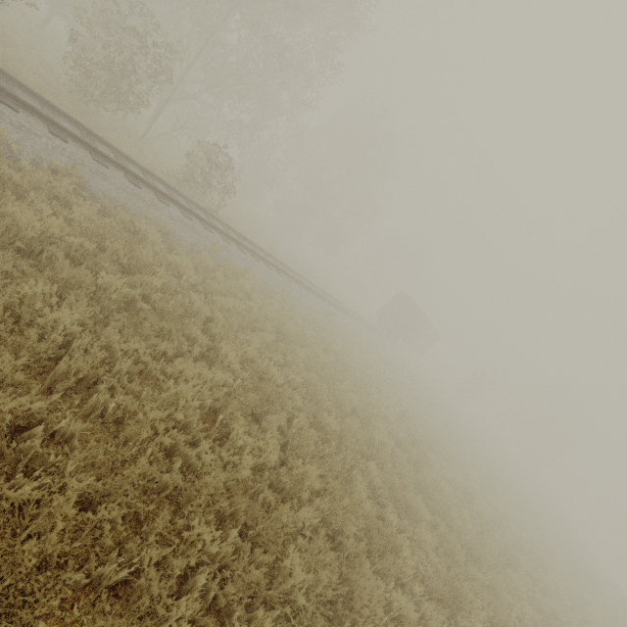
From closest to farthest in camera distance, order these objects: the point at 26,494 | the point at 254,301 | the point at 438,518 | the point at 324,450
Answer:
the point at 26,494 < the point at 324,450 < the point at 438,518 < the point at 254,301

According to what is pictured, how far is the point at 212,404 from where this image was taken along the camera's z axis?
212 inches

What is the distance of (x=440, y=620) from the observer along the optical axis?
18.0 feet

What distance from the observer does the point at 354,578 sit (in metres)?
4.41

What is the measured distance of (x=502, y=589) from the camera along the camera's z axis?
762cm

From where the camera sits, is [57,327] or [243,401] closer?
[57,327]

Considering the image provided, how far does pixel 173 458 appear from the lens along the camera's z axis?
4.02 metres

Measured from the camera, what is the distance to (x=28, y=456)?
274 centimetres

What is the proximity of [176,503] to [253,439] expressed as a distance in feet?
4.66

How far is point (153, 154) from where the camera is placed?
17.0 metres

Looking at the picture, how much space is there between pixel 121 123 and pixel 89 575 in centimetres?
2021

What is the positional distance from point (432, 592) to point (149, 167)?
16.2 meters

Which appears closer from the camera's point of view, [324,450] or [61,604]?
[61,604]

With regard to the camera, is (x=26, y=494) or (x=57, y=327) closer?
(x=26, y=494)

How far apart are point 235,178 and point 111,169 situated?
774cm

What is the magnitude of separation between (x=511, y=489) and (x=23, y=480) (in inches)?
1074

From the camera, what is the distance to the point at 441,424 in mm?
20109

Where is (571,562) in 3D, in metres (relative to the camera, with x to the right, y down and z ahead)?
(13.97, 13.50, 16.97)

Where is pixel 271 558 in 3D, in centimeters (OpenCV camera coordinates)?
(-52, 308, 394)

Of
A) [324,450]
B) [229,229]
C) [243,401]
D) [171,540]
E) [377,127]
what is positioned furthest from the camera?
[377,127]
